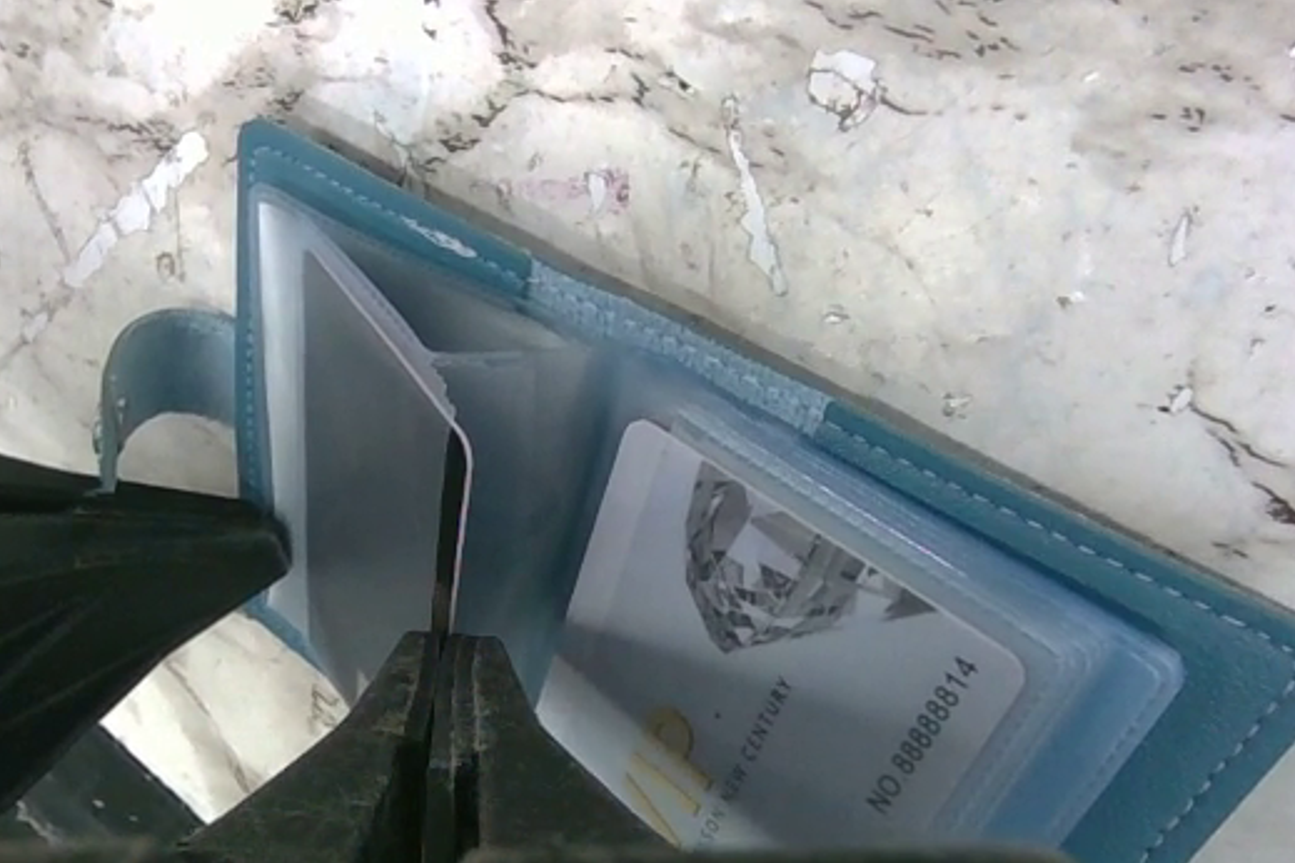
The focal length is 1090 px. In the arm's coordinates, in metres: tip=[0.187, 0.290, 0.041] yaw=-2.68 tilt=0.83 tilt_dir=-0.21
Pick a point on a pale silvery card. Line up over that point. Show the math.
Pale silvery card: at (782, 702)
Where the gripper would land: (575, 582)
Gap right in the picture ≈ 0.044 m
Gap up in the picture ≈ 0.006 m (measured in the arm's xy plane; from this camera angle, the point appears below the landing spot)
Picture right, in the arm's axes = (cos(yaw), sin(yaw)) = (cos(-2.68), sin(-2.68)) = (-0.895, -0.445)
Picture up, in the arm's axes = (-sin(yaw), cos(yaw)) = (0.445, -0.895)
Move = gap right × picture right + gap up × picture up = 0.044 × (-0.895, -0.445) + 0.006 × (0.445, -0.895) = (-0.037, -0.025) m
Goal = tip + move = (0.187, 0.290) + (-0.037, -0.025) = (0.150, 0.265) m
Distance to move = √((-0.037)² + (-0.025)²) = 0.045 m
Lined up to begin with (within 0.02 m)? 0.045 ≥ 0.02, so no
